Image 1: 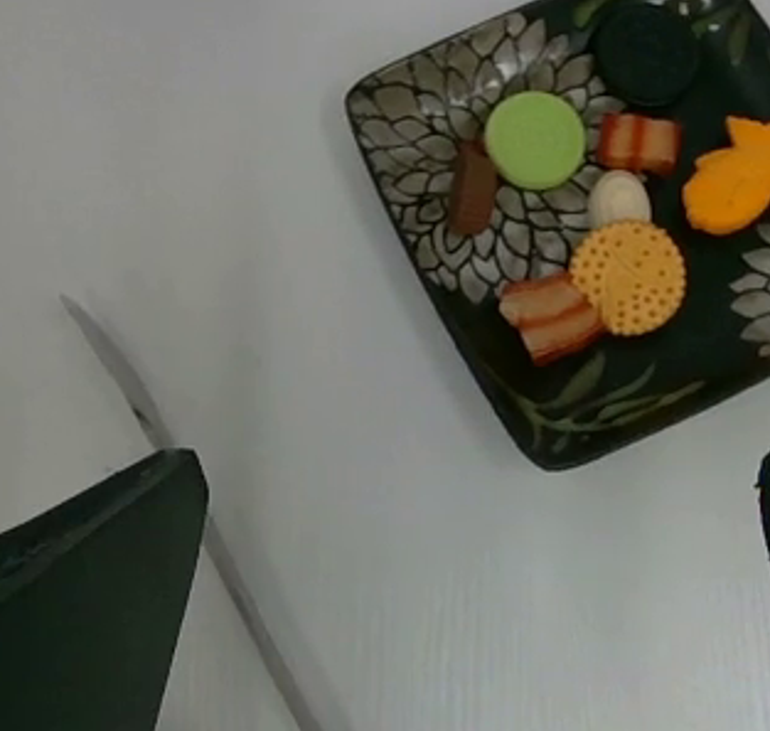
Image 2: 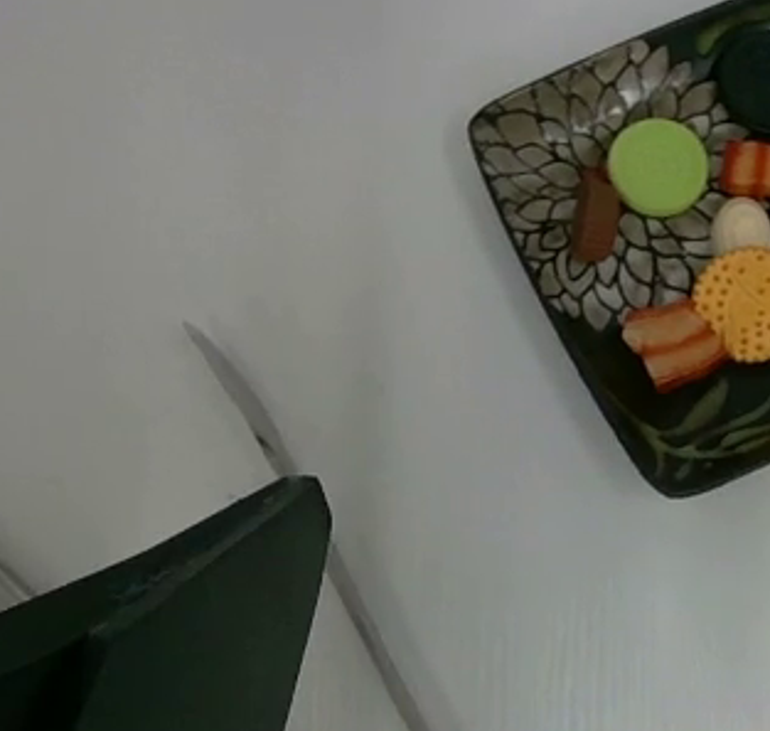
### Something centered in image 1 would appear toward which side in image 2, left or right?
Right

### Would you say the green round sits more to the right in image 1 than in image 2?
No

